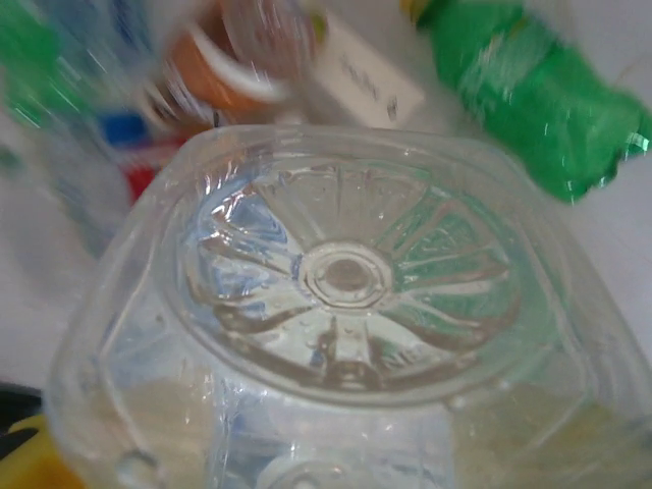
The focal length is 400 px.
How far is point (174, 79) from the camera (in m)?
0.228
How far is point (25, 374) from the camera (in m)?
0.386
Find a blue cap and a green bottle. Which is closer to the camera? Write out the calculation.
Blue cap: at (125, 129), depth: about 29.9 cm
Green bottle: at (528, 86), depth: about 20.4 cm
Compare the depths: 20.4 < 29.9
Closer to the camera: green bottle
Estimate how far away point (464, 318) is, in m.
0.155
